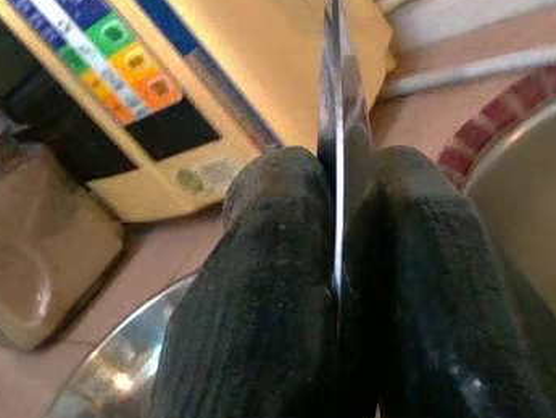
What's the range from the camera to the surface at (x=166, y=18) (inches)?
12.4 in
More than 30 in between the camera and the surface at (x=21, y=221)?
No
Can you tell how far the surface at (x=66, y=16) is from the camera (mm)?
346 mm
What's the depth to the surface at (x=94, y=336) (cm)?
44.4 cm
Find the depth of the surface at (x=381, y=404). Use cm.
6.9 cm
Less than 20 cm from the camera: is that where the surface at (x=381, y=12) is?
No
